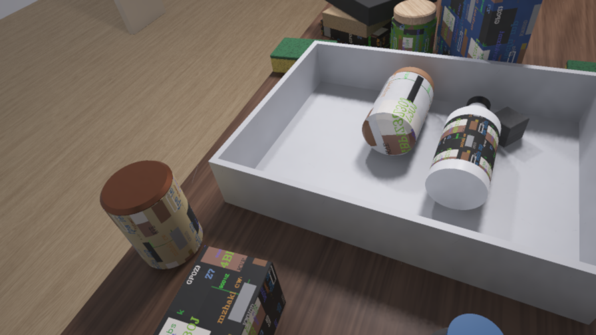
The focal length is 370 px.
Q: Find the distance between the bottle located at 465,157 and the camera.
A: roughly 39.9 cm
Q: Find the distance between the can located at 152,213 and the bottle located at 465,157.
A: roughly 32.8 cm
Q: I want the depth gap: how far behind the can located at 152,213 is the jar located at 414,26?
A: roughly 22.9 cm
Q: From where this photo was taken, how far away is the spot at 181,334?
A: roughly 29.0 cm
